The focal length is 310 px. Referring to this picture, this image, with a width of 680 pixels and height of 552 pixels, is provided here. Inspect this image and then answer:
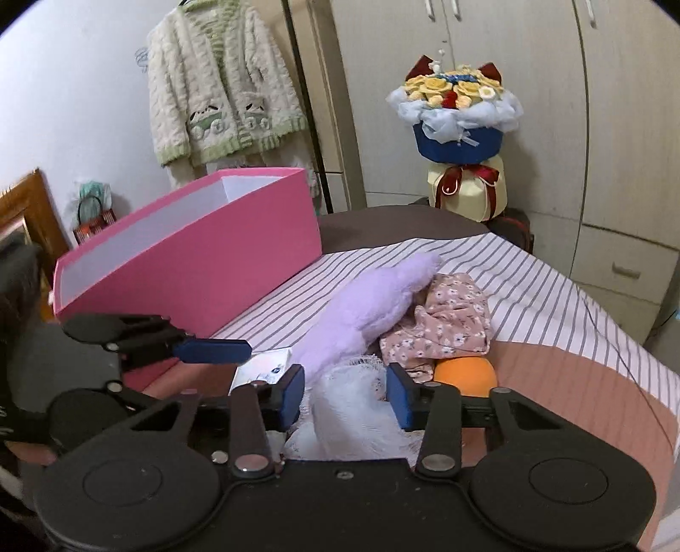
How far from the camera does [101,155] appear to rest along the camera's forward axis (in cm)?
105.8

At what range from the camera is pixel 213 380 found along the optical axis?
244 millimetres

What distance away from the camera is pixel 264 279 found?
0.327 metres

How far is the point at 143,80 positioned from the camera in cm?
102.9

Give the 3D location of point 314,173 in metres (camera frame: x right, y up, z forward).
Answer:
(-0.121, 0.535, 1.259)

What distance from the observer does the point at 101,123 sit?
0.991 meters

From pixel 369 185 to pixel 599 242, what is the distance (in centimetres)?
75.5

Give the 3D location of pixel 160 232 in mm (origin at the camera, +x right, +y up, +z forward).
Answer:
(-265, 97, 398)

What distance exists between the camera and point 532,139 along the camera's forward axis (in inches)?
24.77

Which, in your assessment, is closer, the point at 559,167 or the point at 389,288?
the point at 389,288

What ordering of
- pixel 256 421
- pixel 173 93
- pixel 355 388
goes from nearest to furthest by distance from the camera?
1. pixel 256 421
2. pixel 355 388
3. pixel 173 93

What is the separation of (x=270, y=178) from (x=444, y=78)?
44.2 cm

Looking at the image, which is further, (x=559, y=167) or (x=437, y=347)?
(x=559, y=167)

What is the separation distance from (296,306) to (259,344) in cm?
5.4

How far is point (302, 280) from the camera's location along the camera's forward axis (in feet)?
1.140

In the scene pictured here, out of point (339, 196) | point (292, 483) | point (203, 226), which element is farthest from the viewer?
point (339, 196)

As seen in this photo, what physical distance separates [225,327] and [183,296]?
5.9cm

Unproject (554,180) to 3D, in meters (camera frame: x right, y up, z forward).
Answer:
(0.554, 0.314, 0.654)

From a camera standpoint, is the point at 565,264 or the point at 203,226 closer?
the point at 203,226

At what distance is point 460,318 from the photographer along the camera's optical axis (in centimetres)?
18.1

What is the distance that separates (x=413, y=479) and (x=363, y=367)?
8.8cm

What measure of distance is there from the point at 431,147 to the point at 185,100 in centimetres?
80.2

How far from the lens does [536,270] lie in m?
0.337
